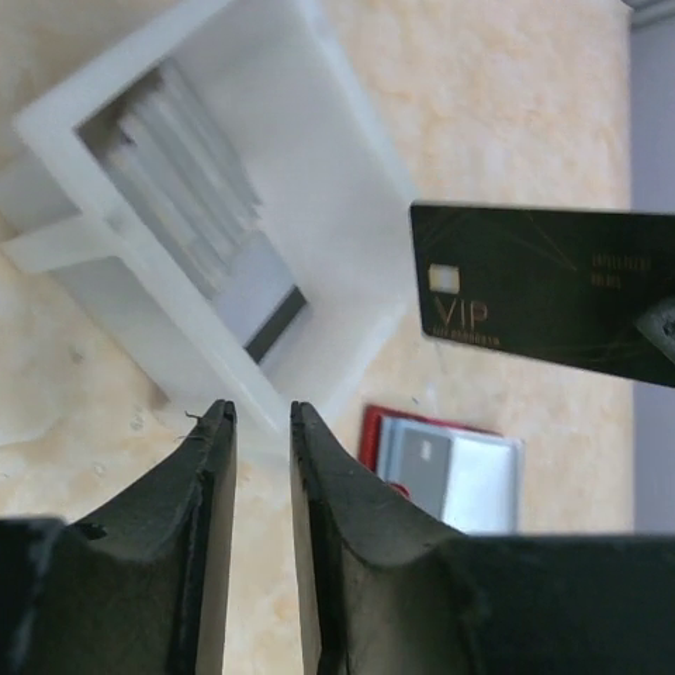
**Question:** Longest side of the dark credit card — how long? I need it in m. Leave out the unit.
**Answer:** 0.073

